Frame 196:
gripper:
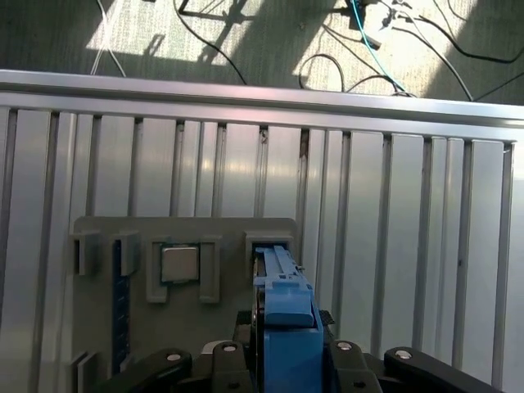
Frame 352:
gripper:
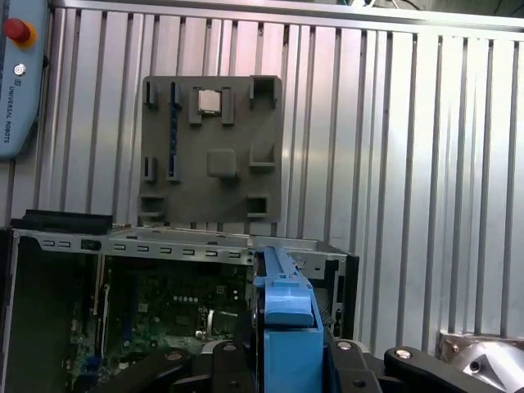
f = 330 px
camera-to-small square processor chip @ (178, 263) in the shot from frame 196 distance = 29 cm.
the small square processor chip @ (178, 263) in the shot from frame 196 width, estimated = 3 cm.
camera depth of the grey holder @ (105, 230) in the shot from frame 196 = 30 cm.
